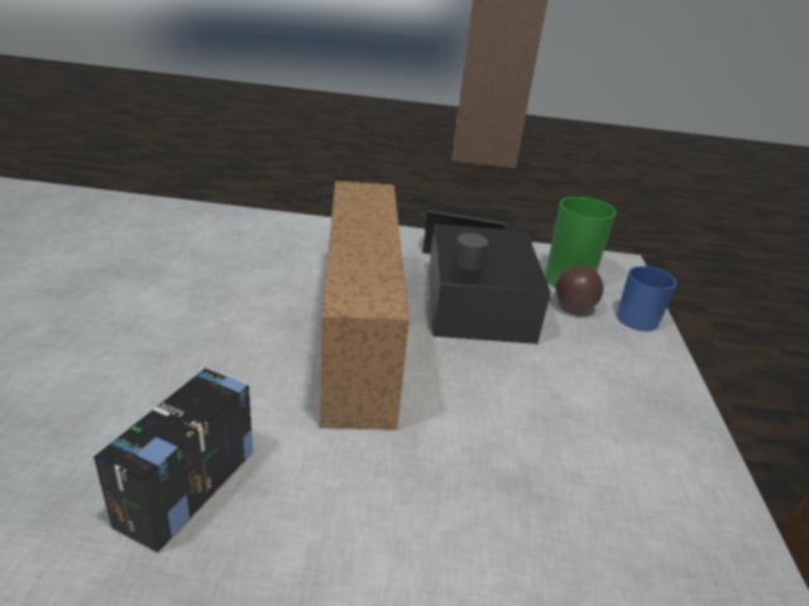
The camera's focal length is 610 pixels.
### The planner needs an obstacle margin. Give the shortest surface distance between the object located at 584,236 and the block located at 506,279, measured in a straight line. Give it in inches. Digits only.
1.1

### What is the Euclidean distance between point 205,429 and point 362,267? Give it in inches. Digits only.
5.8

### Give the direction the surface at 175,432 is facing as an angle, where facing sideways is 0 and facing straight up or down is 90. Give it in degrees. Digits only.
90

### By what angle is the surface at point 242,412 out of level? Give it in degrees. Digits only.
90

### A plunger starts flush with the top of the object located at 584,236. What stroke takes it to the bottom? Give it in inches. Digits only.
3.0

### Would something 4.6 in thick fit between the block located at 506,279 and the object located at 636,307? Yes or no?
No.

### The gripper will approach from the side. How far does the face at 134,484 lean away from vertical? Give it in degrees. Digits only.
1

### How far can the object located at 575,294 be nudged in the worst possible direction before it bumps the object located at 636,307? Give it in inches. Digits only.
0.7

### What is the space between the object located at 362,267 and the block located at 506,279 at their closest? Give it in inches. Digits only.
1.4

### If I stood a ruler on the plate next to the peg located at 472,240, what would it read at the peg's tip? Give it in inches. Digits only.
0.8

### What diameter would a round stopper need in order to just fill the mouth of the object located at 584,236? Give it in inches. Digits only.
1.9

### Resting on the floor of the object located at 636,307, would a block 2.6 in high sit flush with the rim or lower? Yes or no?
No.

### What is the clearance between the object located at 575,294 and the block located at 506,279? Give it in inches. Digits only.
0.9

